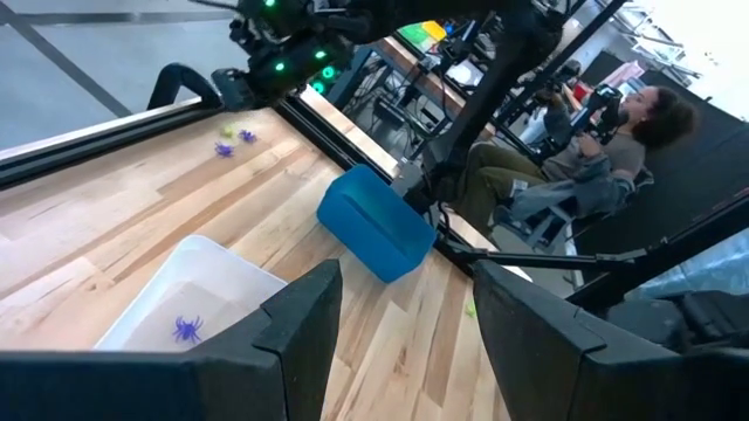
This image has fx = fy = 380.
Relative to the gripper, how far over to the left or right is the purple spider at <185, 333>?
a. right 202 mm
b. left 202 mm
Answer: b.
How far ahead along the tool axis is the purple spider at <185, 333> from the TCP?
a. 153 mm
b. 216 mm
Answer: b.
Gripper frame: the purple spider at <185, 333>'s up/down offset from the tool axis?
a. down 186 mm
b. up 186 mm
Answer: a.
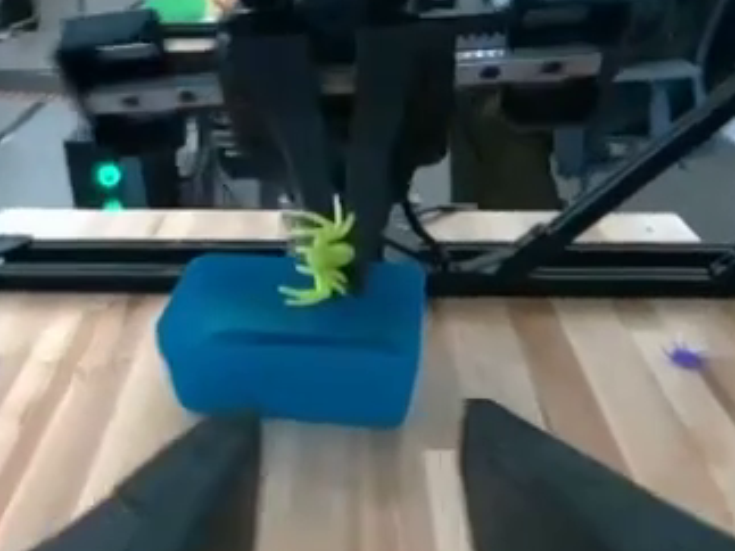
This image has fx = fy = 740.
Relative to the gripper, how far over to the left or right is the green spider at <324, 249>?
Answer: Left 4 mm
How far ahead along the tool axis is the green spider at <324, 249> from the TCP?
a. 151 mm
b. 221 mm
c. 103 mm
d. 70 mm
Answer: c.
